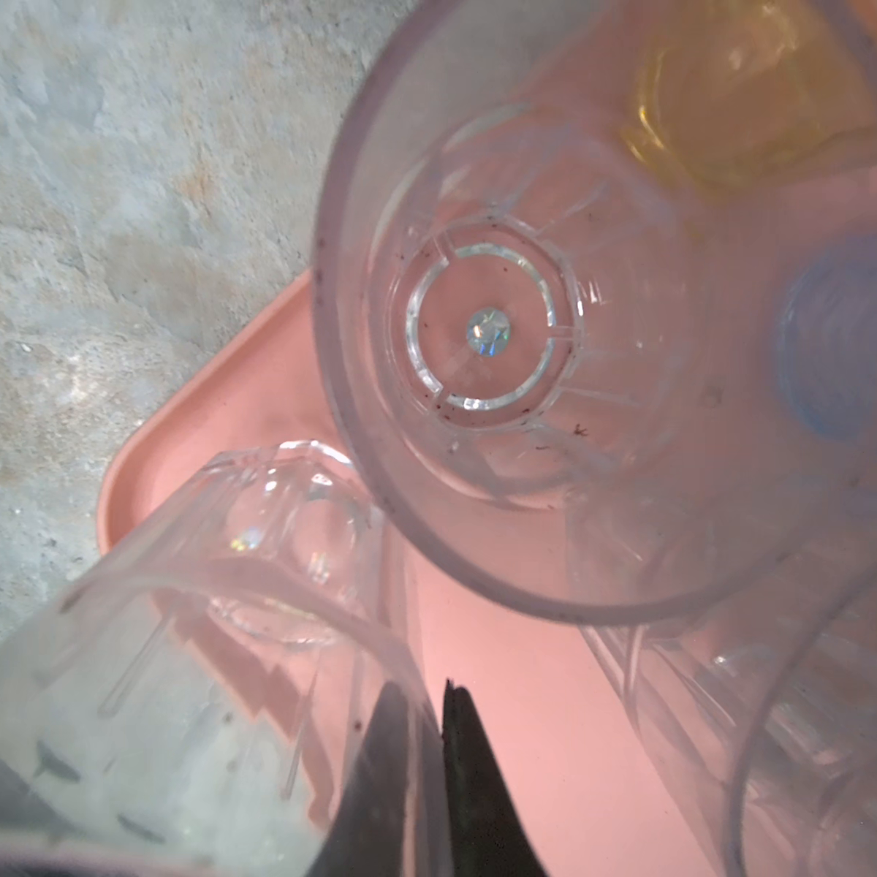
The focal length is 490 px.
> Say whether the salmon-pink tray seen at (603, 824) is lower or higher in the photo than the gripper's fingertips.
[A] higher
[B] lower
[B] lower
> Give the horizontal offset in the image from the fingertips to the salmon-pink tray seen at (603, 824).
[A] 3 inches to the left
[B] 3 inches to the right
[B] 3 inches to the right
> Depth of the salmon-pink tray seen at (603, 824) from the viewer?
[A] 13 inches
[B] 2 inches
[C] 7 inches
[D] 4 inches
[C] 7 inches
